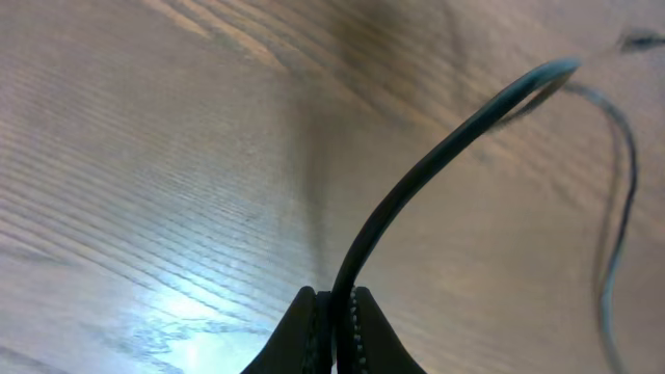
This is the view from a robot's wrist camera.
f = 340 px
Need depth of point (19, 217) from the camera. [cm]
21.9 cm.
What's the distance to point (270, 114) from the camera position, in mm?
Its depth is about 249 mm.
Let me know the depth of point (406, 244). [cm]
The depth is 26.6 cm.
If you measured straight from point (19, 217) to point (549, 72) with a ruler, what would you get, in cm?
I'd say 41.7 cm.
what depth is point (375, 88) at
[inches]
Maybe 10.4 in.
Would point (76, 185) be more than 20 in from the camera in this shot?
No.
